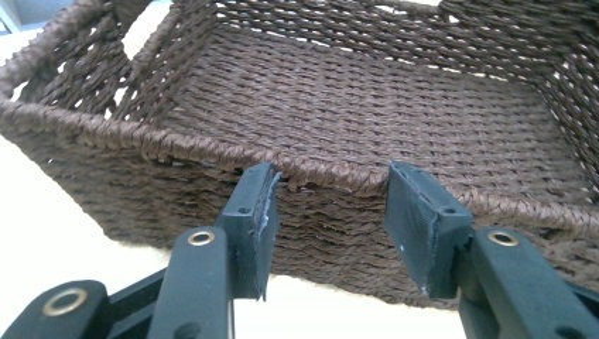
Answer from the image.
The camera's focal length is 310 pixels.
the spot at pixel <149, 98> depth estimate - 25.2 centimetres
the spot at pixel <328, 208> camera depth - 14.3 centimetres
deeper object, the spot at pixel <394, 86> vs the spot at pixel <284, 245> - the spot at pixel <394, 86>
